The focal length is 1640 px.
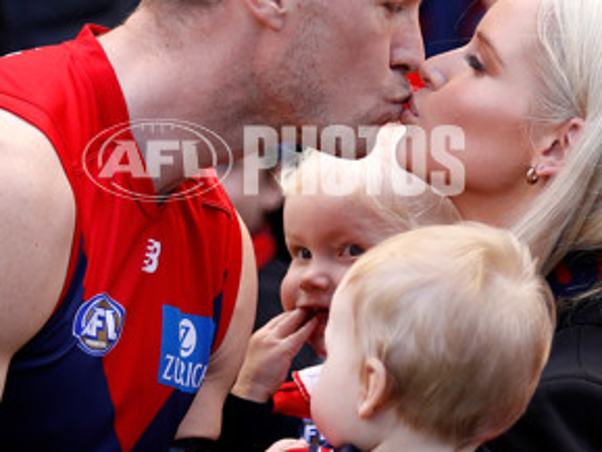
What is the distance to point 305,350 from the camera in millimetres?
2918

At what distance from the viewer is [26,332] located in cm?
223

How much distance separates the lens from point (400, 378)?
2076 mm

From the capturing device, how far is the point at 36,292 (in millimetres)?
2209

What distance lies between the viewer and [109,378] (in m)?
2.41

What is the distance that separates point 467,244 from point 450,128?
509 millimetres

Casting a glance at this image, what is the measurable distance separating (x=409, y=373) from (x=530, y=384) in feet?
0.56

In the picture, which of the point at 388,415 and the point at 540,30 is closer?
the point at 388,415

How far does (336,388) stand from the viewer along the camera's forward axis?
2148mm

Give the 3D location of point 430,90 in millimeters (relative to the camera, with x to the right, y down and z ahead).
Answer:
(210, -220, 2665)

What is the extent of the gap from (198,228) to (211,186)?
12 cm

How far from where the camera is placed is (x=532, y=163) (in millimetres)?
2553

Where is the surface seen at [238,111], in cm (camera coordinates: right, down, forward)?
(-10, -18, 254)

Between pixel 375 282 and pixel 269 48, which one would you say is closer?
pixel 375 282

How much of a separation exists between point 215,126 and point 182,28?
0.52 feet

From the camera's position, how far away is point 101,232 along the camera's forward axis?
2.36m

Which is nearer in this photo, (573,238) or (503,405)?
(503,405)

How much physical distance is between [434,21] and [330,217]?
298 cm

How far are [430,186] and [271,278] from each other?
2.11ft

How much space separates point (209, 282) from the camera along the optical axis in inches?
103

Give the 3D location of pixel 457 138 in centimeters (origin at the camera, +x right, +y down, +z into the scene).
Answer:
(25, -14, 260)
